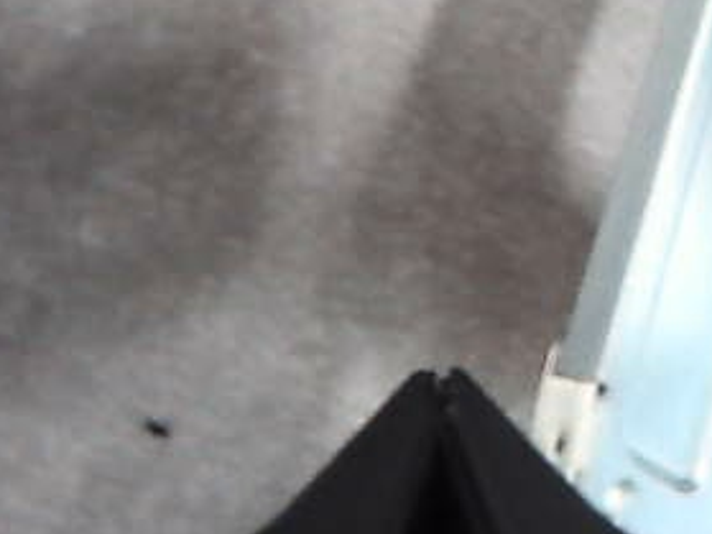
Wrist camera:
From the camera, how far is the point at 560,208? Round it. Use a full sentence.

The estimated depth of the point at 560,208 from the camera is 18 centimetres.

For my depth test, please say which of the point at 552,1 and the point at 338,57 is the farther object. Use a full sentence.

Comparing the point at 552,1 with the point at 338,57, the object at greater depth is the point at 552,1.

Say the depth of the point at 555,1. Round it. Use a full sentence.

From where the picture was taken, the point at 555,1 is about 18 centimetres away.

